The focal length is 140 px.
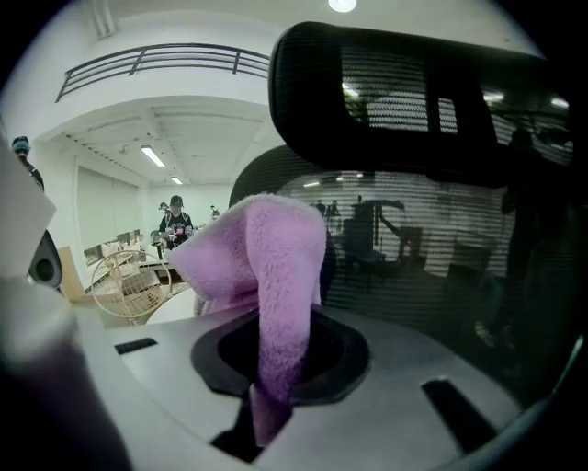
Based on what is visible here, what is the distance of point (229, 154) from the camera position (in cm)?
294.9

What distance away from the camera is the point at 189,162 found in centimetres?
301.5

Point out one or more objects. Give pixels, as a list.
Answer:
- cloth [267, 276]

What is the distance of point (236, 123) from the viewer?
185.8 cm

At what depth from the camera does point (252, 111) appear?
1448mm

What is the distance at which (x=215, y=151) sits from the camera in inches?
106.76

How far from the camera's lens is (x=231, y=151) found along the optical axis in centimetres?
282.3

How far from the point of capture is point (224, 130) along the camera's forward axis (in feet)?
6.53

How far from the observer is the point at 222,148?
2.64 m
